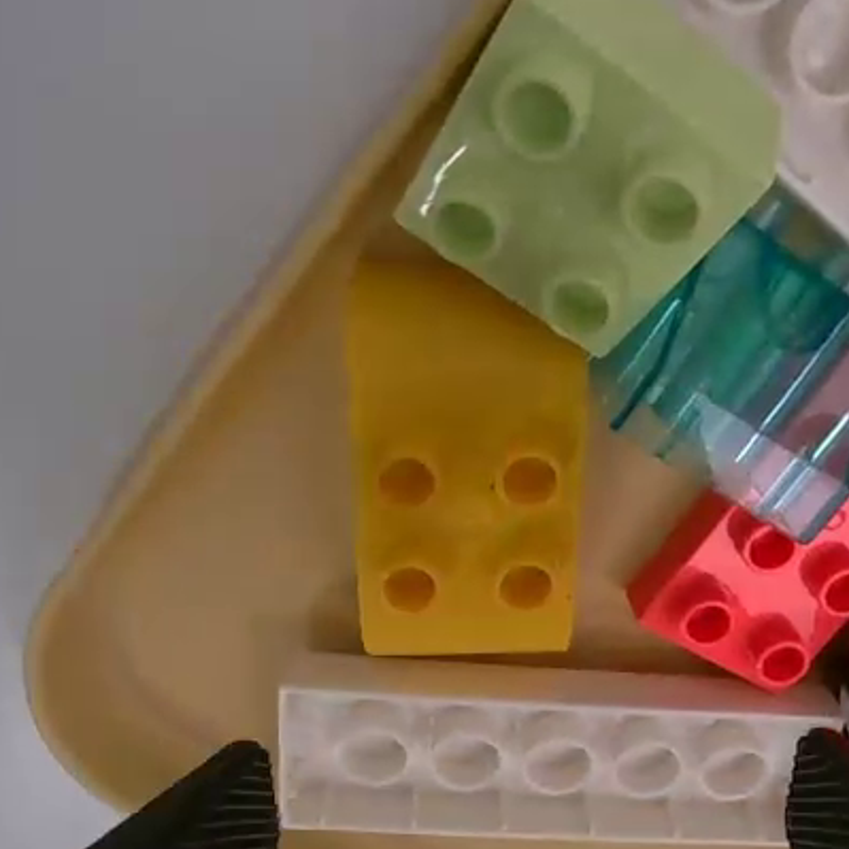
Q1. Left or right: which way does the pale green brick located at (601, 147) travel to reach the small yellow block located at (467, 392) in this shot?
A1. Left

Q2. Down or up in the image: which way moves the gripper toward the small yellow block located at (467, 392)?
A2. Up

